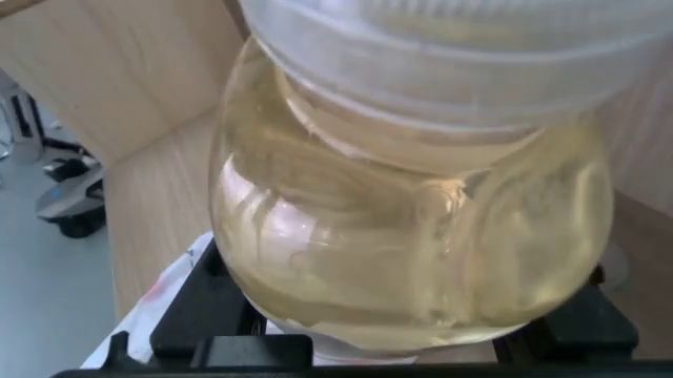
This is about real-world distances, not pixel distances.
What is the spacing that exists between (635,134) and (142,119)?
0.66 meters

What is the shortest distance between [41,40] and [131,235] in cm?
30.6

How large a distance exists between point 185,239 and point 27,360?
1.22 metres

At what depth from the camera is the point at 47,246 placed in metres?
1.55

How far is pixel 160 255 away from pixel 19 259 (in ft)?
5.41

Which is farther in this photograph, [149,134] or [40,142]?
[40,142]

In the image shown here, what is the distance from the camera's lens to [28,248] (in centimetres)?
157.2

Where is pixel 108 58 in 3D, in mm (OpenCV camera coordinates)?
(-350, -200, 525)

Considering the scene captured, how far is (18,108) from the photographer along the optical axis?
1.31 m

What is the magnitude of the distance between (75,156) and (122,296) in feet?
4.82

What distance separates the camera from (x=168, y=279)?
0.940ft

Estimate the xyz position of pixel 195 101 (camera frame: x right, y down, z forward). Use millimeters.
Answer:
(-254, -157, 620)

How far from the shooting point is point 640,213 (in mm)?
294

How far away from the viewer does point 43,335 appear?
1.20m

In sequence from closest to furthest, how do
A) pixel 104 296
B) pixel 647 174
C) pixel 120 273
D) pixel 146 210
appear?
pixel 647 174, pixel 120 273, pixel 146 210, pixel 104 296

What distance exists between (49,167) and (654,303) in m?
1.96

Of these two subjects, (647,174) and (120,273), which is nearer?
(647,174)

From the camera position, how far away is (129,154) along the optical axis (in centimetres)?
61.3

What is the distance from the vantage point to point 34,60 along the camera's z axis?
48.5 cm

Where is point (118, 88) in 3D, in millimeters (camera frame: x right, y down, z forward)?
(-352, -161, 552)

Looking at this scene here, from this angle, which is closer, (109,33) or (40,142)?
(109,33)

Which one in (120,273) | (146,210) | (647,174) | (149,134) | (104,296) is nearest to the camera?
(647,174)

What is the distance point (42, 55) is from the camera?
0.49 meters
